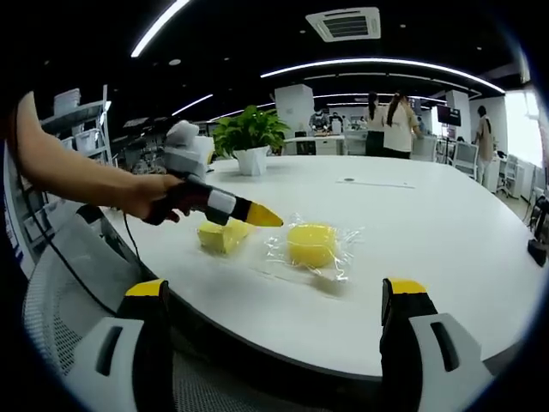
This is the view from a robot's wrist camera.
Q1. Consider two statements: the round block near [312, 245] is to the right of the squarish block near [220, 234], and the round block near [312, 245] is to the left of the squarish block near [220, 234]. Which statement fails, the second claim or the first claim?
A1. the second claim

Q2. Scanning the photo bottom row first and moving up, which gets encountered earlier, the potted plant or the round block near [312, 245]?
A2. the round block

Q3. If someone who confuses left with right were asked to point at the object on the right here, which would they point at, the round block near [312, 245] or the squarish block near [220, 234]?
A3. the squarish block

Q4. Were the two exactly the same model, which would appear tinier in this gripper's view, the round block near [312, 245] or the potted plant?
A4. the potted plant

